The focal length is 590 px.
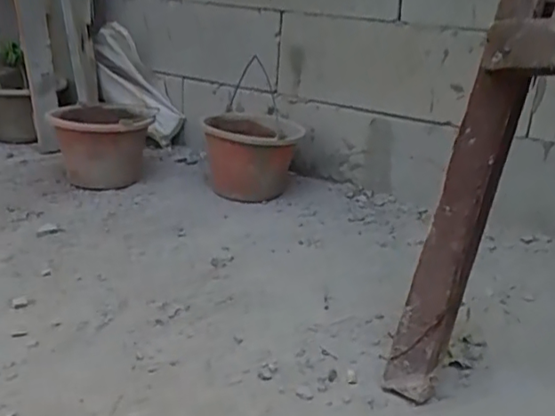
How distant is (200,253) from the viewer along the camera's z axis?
109.4cm

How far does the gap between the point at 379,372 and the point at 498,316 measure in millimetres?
276

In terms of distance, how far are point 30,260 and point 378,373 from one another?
63.9cm

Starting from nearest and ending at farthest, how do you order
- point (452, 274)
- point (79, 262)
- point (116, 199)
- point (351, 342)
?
point (452, 274) < point (351, 342) < point (79, 262) < point (116, 199)

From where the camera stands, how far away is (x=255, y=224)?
1.243 meters

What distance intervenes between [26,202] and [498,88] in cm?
101.4

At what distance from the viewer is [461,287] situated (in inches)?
29.16

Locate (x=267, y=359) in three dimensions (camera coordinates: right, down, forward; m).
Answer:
(-0.014, 0.208, 0.814)

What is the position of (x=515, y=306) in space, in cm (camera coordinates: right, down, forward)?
(39.7, 16.4, 99.0)

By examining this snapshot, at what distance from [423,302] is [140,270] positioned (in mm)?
507

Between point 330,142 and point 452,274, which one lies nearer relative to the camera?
point 452,274

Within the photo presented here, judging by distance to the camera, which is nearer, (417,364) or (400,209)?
(417,364)

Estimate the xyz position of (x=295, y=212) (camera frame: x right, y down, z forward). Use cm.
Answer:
(4.1, 0.9, 133.7)

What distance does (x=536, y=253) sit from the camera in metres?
1.188

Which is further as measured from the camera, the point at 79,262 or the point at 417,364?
the point at 79,262

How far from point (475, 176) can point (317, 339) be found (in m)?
0.326

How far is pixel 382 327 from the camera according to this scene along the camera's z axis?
35.72 inches

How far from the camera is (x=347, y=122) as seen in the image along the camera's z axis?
1.433 metres

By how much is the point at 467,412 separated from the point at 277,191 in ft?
2.470

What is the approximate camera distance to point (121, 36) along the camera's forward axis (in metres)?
1.429

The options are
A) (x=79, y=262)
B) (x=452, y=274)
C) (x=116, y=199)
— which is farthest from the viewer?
(x=116, y=199)

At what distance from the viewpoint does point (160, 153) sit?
1.642 m

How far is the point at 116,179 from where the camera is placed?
1496mm
